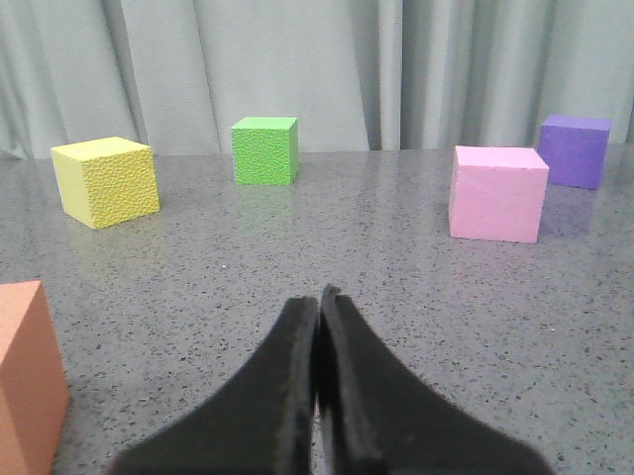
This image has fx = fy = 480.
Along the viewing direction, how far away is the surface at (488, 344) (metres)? About 0.256 metres.
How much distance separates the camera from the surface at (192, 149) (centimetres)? It's 62.8 centimetres away.
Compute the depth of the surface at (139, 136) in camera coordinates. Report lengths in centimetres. About 62.8 centimetres from the camera.
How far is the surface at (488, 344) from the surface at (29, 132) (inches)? Somewhere around 23.6 inches.
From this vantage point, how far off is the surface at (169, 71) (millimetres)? 584 millimetres.
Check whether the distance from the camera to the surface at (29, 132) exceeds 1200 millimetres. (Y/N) N
